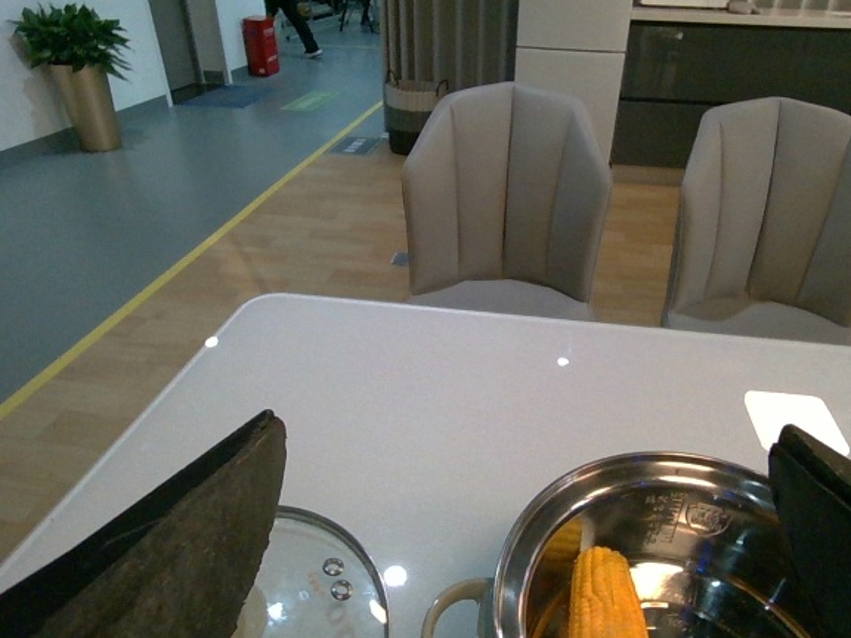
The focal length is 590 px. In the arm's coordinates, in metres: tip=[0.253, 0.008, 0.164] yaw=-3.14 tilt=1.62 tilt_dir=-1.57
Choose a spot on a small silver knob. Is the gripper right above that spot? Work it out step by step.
Small silver knob: pixel (342, 590)
Where the gripper would land: below the image
Offset right in the image ≈ -0.105 m
Offset up in the image ≈ 0.230 m
Image right, in the arm's axes = (cos(yaw), sin(yaw)) = (cos(-3.14), sin(-3.14)) = (-1.000, -0.002)
Image up, in the arm's axes = (-sin(yaw), cos(yaw)) = (0.002, -1.000)
Move = offset right × image right + offset up × image up = -0.105 × (-1.000, -0.002) + 0.230 × (0.002, -1.000) = (0.105, -0.230) m
Target = tip + move = (0.253, 0.008) + (0.105, -0.230) = (0.358, -0.222) m
Length of the move = √(0.105² + (-0.230)²) = 0.253 m
Lined up (within 0.02 m)? 0.253 ≥ 0.02, so no
